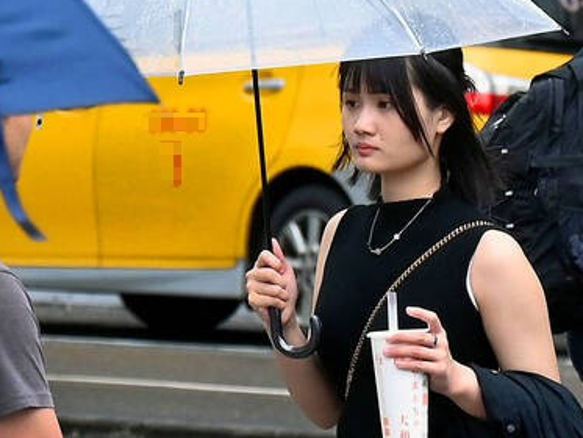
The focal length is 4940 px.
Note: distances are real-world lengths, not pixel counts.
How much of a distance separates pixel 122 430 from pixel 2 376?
9.34m

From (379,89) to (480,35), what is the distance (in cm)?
22

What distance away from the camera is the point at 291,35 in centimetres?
814

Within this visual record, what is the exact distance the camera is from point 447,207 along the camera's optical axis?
8.07m

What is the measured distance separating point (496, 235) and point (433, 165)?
0.27 metres

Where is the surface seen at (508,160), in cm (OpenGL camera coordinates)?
(42, 11, -961)

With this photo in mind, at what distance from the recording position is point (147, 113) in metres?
24.4

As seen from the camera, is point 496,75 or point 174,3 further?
point 496,75

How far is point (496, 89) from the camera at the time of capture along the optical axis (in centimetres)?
2138

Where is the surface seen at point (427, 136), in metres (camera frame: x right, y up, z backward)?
(0.22, 0.13, -8.06)

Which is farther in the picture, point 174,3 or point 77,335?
point 77,335

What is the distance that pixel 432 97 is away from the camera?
812 centimetres

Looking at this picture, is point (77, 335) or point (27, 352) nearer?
point (27, 352)

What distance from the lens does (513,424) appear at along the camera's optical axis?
7.61 meters

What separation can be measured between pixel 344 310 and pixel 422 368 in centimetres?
72

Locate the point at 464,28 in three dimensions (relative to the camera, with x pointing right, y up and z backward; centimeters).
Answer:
(29, 32, -821)

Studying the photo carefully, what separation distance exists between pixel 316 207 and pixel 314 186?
0.35 ft

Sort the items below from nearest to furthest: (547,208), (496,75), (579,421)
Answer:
(579,421) < (547,208) < (496,75)

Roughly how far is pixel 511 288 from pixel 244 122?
15446 millimetres

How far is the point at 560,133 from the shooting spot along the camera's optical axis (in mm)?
9591

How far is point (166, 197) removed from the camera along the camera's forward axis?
78.7ft

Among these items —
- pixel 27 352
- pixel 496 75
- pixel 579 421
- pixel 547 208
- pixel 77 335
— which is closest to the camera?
pixel 27 352

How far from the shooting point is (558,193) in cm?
954
